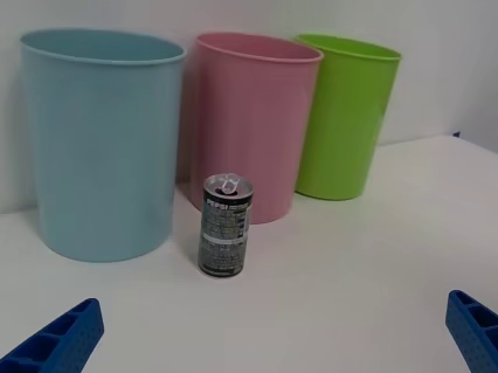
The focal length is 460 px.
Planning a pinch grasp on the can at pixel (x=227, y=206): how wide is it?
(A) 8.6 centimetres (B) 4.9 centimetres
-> (B)
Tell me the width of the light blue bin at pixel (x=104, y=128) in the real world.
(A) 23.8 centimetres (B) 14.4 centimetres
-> (B)
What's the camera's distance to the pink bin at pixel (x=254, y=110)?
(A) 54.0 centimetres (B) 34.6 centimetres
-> (A)
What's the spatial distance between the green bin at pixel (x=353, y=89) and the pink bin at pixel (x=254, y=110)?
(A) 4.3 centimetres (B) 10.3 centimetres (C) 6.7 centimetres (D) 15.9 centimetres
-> (D)
